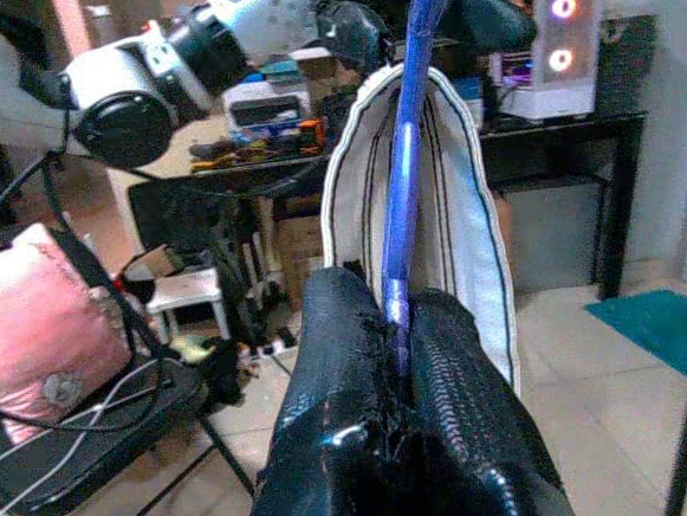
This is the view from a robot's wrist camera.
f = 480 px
Is the spot at (37, 255) located more distant from the camera compared to the spot at (509, 401)? (yes/no)
Answer:
Yes.
Give me the range from the camera to the spot at (354, 120). I need it in centimeters.
Answer:
13.1 centimeters.
Hey, which is nearer the camera, the spot at (527, 86) or the spot at (56, 490)?
Answer:
The spot at (56, 490).
So is the spot at (167, 92) further from the camera than 40 centimeters, would you say? (yes/no)
Answer:
No.
